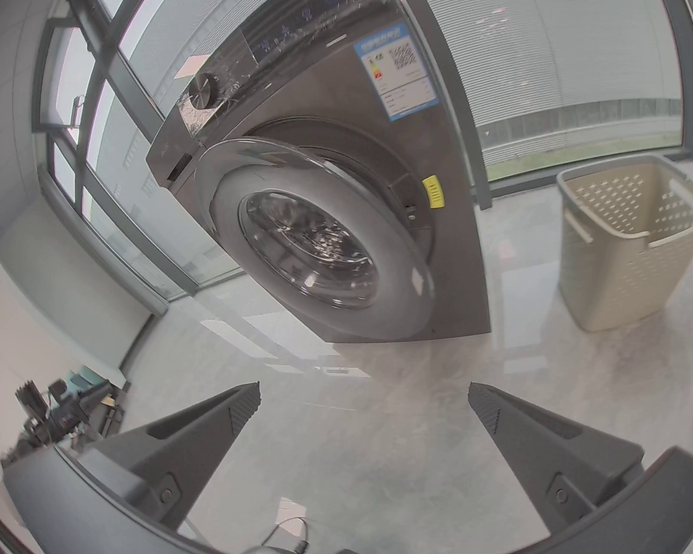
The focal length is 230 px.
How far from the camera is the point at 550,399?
366 millimetres

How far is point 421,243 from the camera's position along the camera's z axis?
397mm

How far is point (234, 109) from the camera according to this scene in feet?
0.903

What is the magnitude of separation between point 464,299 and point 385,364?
349 millimetres

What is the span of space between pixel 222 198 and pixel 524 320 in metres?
0.787

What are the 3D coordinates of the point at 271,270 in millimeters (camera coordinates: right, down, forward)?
(-177, -14, 522)

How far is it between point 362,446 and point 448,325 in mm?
418

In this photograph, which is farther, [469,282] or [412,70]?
[469,282]

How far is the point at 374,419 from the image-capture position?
1.912ft

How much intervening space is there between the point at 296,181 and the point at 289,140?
0.463 ft

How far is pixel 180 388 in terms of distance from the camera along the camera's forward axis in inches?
48.82

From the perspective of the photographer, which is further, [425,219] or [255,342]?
[255,342]

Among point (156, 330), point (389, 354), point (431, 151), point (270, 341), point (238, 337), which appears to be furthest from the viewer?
point (156, 330)

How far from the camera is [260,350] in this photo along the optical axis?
107.1 cm

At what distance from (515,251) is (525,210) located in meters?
0.258

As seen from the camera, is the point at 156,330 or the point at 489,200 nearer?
the point at 489,200

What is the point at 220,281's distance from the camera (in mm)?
2079

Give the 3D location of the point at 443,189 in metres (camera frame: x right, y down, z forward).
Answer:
(0.143, -0.131, 0.303)

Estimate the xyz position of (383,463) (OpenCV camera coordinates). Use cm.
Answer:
(9.0, 49.3, 48.3)

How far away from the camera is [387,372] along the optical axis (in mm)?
669

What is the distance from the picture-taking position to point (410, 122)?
24.7 centimetres

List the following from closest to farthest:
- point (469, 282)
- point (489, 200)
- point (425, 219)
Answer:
point (425, 219) < point (469, 282) < point (489, 200)

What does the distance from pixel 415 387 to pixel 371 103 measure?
2.173 feet
